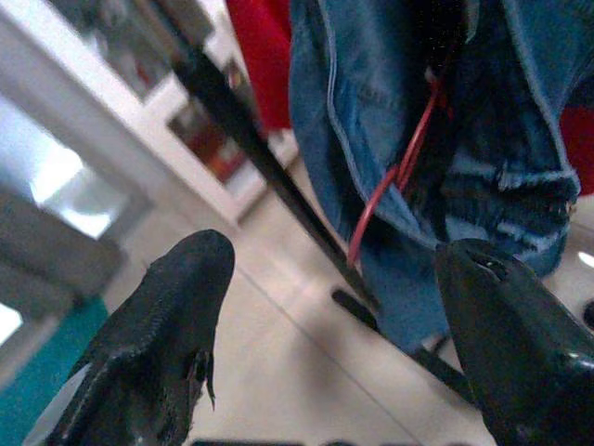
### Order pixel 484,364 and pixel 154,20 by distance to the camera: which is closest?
Pixel 484,364.

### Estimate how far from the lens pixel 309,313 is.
96.7 centimeters.

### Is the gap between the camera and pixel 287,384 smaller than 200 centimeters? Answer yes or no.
Yes.

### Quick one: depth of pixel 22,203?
101.1 centimeters.

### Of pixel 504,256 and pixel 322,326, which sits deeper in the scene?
Pixel 322,326.

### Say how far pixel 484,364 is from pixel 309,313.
91.1 centimeters.

